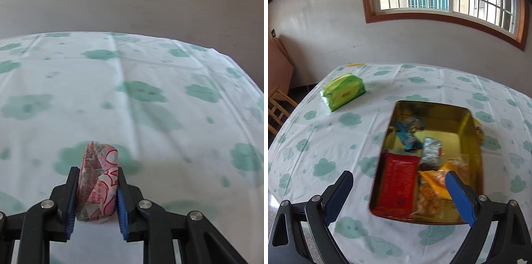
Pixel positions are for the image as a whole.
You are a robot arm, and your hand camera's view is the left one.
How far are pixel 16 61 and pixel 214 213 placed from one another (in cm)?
36.1

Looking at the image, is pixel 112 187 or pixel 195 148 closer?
pixel 112 187

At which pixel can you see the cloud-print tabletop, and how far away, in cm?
(154, 107), 20.5 cm

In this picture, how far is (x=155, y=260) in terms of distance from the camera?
4.7 cm

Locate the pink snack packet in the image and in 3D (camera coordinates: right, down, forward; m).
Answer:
(98,182), at (-0.018, 0.029, 0.093)

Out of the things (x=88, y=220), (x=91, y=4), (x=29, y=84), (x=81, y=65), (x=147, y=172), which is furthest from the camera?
(x=91, y=4)

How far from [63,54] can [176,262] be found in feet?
1.078

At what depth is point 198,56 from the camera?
0.364m

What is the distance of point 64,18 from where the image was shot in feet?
2.648

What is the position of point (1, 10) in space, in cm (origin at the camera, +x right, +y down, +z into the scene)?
(-78.1, -80.1, 63.1)

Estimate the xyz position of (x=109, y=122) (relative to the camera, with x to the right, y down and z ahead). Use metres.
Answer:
(-0.023, -0.010, 0.176)

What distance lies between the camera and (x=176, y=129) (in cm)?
18.7

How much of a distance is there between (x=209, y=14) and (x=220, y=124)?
1.119 metres

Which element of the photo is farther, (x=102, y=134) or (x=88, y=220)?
(x=102, y=134)

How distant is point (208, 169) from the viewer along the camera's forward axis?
160mm

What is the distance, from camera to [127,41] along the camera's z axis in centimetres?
34.5

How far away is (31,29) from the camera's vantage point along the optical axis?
2.625 feet

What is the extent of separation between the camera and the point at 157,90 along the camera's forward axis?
0.230 m

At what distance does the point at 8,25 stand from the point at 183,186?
1.258m
